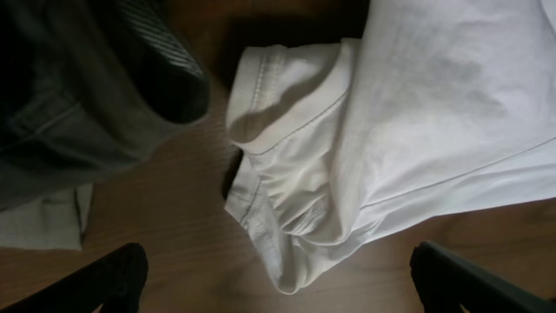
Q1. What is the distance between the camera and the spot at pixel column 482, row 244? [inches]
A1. Somewhere near 10.9 inches.

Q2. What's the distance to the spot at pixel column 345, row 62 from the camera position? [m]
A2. Estimated at 0.143 metres.

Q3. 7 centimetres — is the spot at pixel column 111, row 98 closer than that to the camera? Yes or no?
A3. No.

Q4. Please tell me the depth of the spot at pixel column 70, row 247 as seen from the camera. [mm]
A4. 201 millimetres from the camera.

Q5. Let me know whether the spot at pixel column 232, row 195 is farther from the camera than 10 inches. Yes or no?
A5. No.

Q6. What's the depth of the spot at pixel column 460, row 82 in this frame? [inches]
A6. Somewhere near 6.0 inches.

